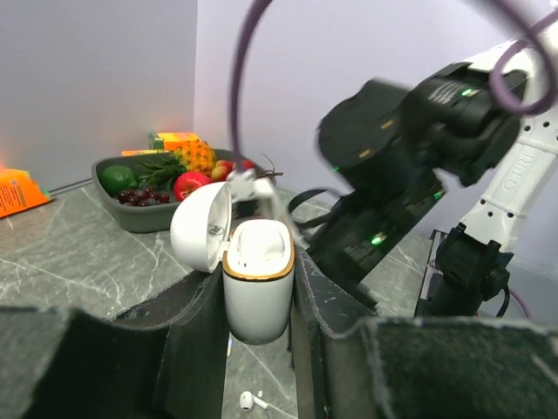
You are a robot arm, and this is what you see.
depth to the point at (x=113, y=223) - 63.2 centimetres
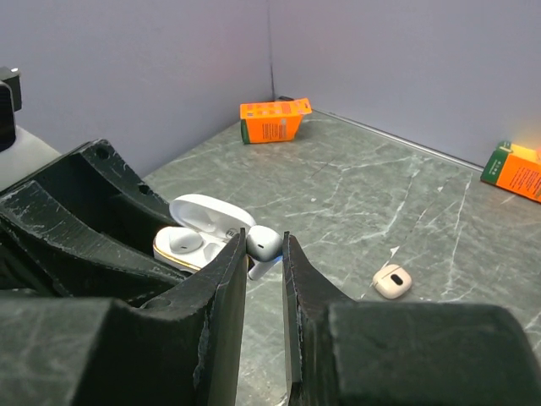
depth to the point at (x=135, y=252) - 17.5 centimetres
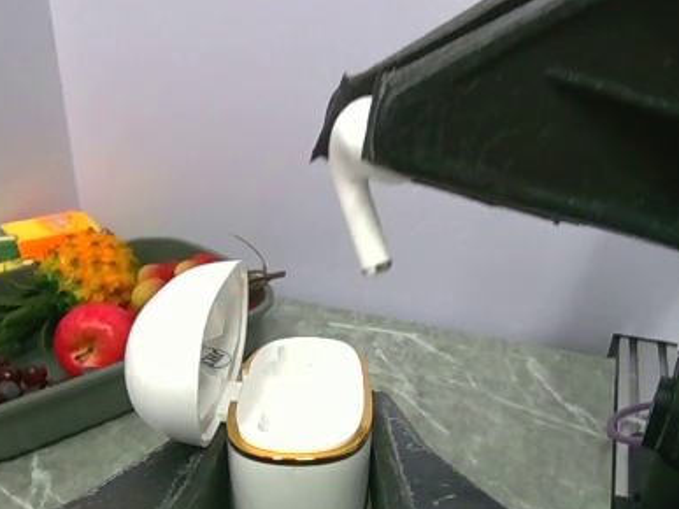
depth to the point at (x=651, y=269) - 72.0 centimetres
